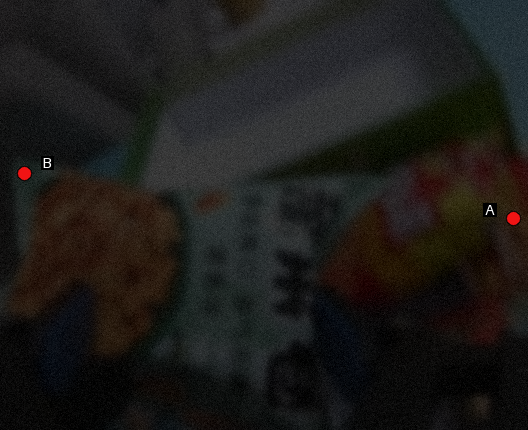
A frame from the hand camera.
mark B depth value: 17.1 centimeters
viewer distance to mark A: 23.6 centimeters
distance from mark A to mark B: 20.7 centimeters
